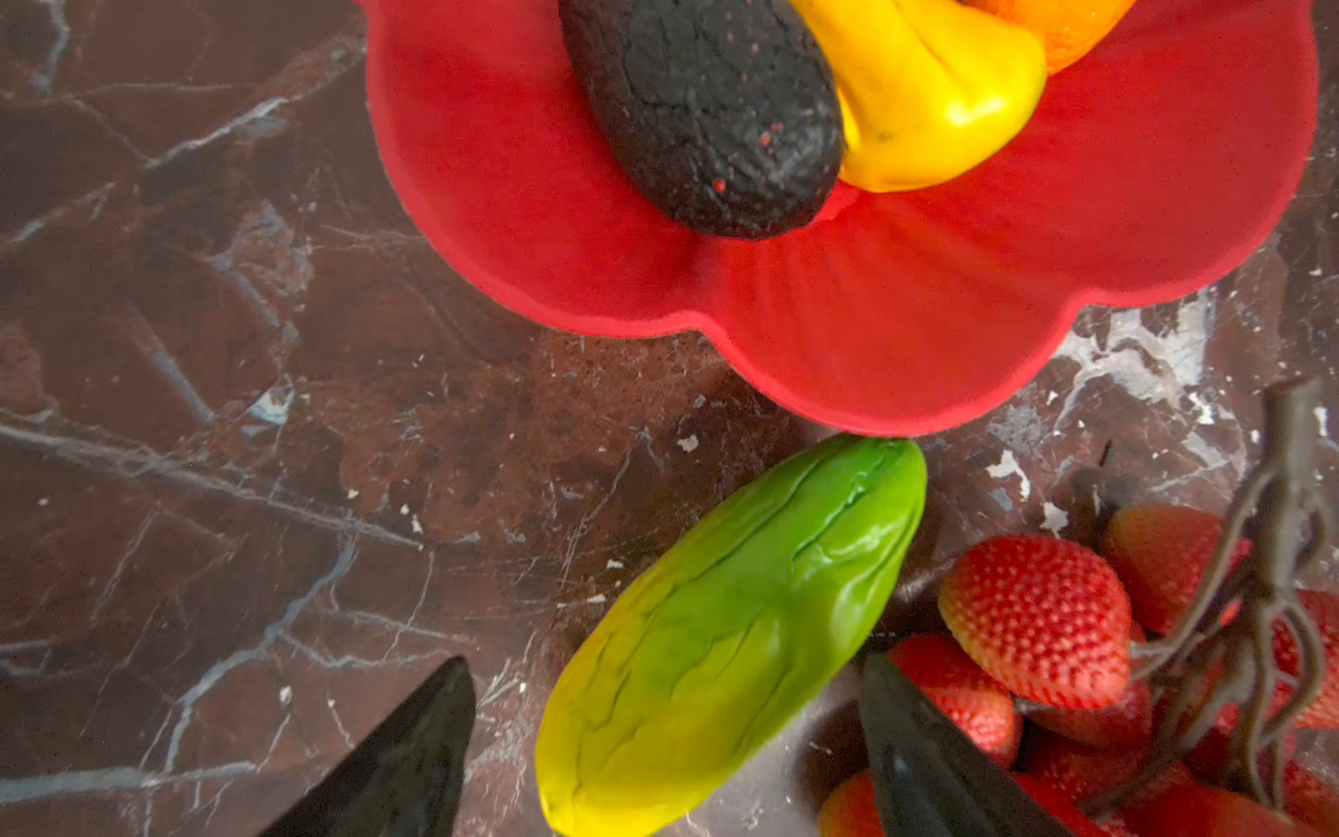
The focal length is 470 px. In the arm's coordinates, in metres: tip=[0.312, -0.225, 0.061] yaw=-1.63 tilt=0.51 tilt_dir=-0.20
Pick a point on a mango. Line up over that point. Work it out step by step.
Mango: at (725, 639)
Where the gripper would land: (659, 663)
Error right in the picture ≈ 0.015 m
Error up in the picture ≈ 0.005 m
Picture right, in the arm's axes = (cos(yaw), sin(yaw)) = (cos(-1.63), sin(-1.63)) = (-0.059, -0.998)
Picture up, in the arm's axes = (-sin(yaw), cos(yaw)) = (0.998, -0.059)
Move = error right × picture right + error up × picture up = 0.015 × (-0.059, -0.998) + 0.005 × (0.998, -0.059) = (0.004, -0.015) m
Target = tip + move = (0.312, -0.225) + (0.004, -0.015) = (0.316, -0.240) m
Length of the move = √(0.004² + (-0.015)²) = 0.016 m
Lined up before moving (within 0.02 m)? 0.016 < 0.02, so yes
